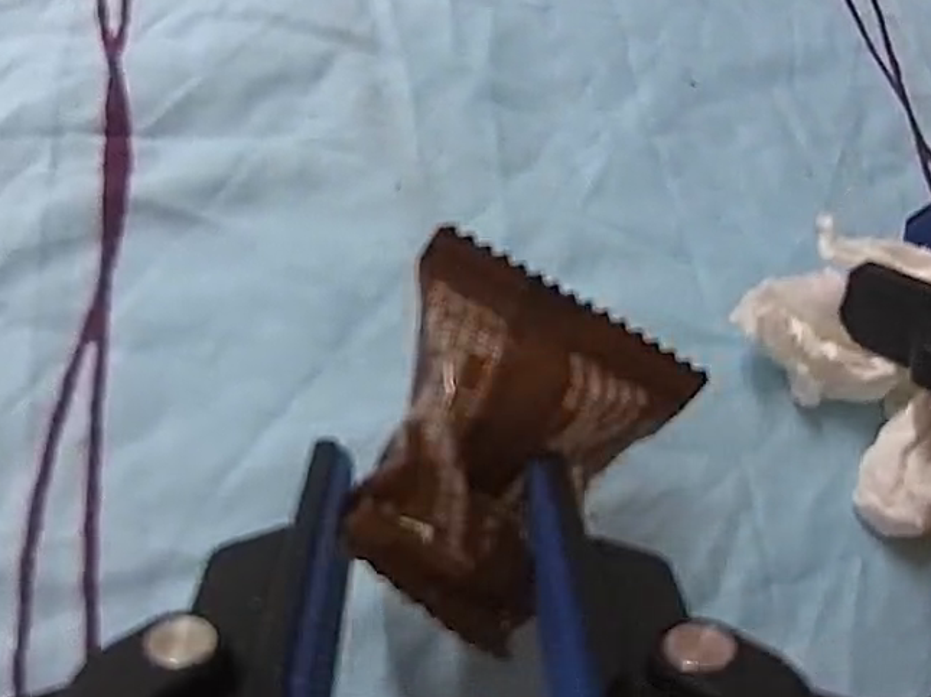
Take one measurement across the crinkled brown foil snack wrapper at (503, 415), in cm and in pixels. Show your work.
Physical size ~ 5.0 cm
Edge pixels: (398, 589), (575, 298)
Size in the image = sqrt((575 - 398)**2 + (589 - 298)**2) = 341 px
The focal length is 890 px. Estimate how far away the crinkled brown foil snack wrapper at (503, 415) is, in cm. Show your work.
Depth = focal length * physical size / size in the image = 890 * 5.0 / 341 = 13.0 cm
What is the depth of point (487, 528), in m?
0.112
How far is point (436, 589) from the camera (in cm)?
11.4
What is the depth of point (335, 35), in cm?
20.1
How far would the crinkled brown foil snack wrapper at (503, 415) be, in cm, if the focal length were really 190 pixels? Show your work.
Depth = focal length * physical size / size in the image = 190 * 5.0 / 341 = 2.8 cm
